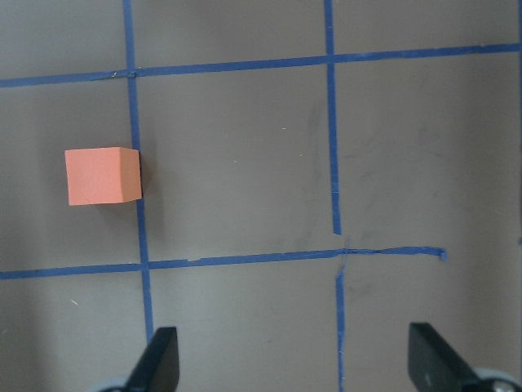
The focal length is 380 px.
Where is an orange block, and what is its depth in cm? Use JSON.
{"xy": [102, 175], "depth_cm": 41.0}
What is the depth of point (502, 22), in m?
0.455
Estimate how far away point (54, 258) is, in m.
0.478
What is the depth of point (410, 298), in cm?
48.3
